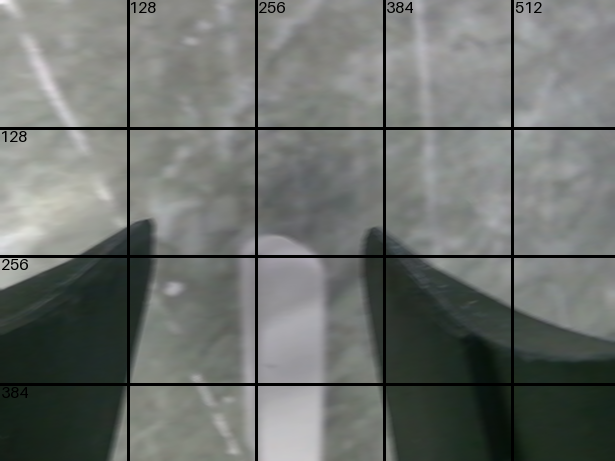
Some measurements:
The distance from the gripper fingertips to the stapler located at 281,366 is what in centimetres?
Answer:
The fingertips are 8.0 cm from the stapler located at 281,366.
